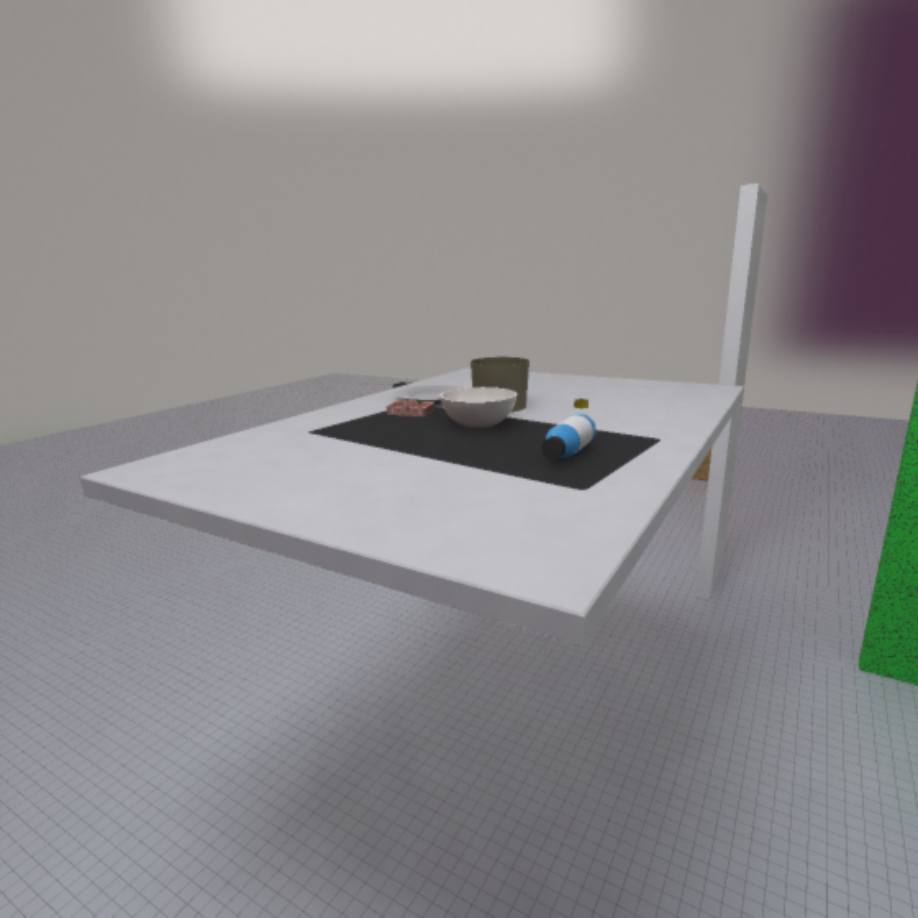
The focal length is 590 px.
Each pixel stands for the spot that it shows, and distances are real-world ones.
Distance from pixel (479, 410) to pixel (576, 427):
18.9 centimeters
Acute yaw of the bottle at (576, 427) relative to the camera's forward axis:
30 deg
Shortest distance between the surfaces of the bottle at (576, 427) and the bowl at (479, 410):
11.8 centimeters
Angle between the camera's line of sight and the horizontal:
17 deg
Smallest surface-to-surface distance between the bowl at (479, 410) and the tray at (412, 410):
6.1 centimeters
